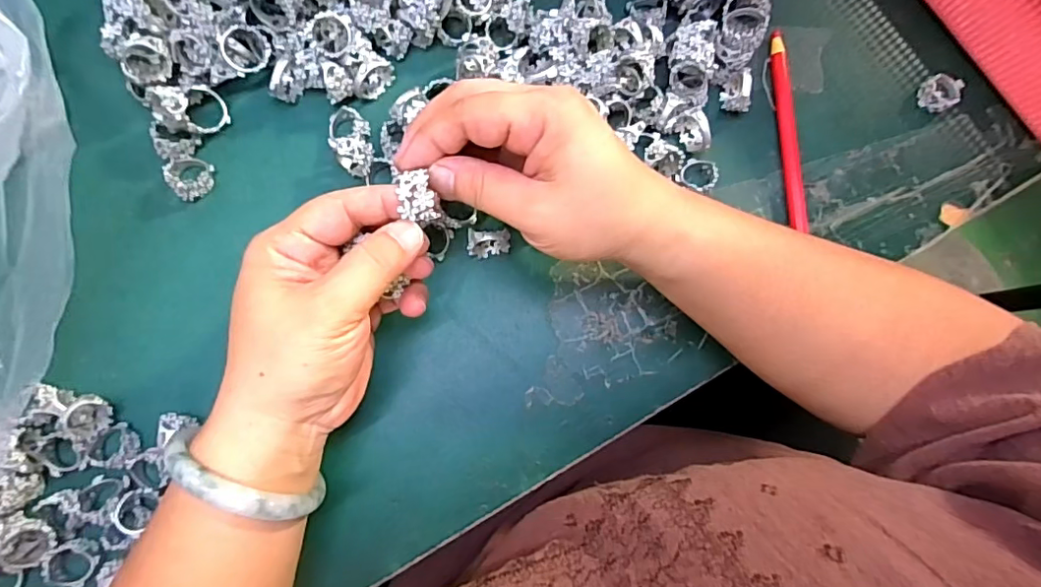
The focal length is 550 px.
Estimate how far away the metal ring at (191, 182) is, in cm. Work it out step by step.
Edges: (163, 176), (215, 176)
Physical size ~ 2.9 cm
Apparent size = 215 - 163 = 52 px
Distance = focal length * physical size / apparent size = 550 * 2.9 / 52 = 30.7 cm
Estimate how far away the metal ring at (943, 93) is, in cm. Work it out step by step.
Edges: (916, 93), (962, 93)
Physical size ~ 2.9 cm
Apparent size = 962 - 916 = 46 px
Distance = focal length * physical size / apparent size = 550 * 2.9 / 46 = 34.7 cm
